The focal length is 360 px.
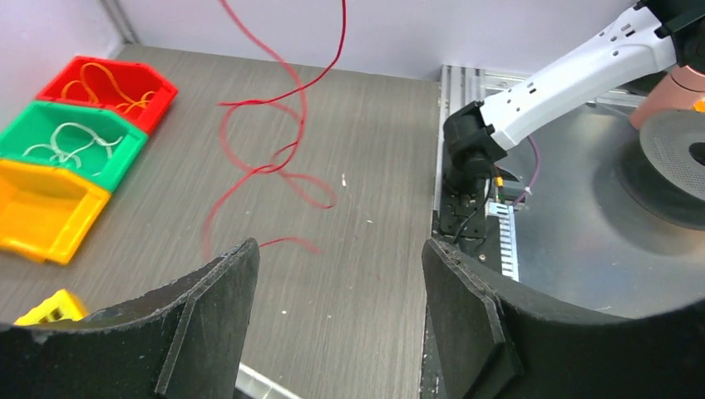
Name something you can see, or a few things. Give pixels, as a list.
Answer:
- cable (275, 165)

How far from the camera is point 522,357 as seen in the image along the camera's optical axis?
6.8 centimetres

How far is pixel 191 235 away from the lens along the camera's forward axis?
548mm

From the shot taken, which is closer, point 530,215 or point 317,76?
point 530,215

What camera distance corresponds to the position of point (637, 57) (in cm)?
36.6

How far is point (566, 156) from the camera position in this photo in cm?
64.1

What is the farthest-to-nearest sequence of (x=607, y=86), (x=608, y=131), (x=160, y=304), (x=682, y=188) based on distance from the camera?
(x=608, y=131), (x=682, y=188), (x=607, y=86), (x=160, y=304)

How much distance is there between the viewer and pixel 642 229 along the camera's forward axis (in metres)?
0.563

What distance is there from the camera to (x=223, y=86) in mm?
727

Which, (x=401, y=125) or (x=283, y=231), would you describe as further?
(x=401, y=125)

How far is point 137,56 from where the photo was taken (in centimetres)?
77.7

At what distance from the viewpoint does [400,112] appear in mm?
697

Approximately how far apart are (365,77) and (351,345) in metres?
0.528

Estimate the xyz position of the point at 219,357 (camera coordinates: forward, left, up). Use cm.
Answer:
(10.0, 3.7, -4.4)

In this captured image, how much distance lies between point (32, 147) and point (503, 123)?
73.2 cm

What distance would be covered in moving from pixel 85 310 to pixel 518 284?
57.4 centimetres

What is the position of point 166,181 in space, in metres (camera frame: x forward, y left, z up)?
(0.600, 0.312, 0.032)

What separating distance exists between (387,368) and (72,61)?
29.26 inches
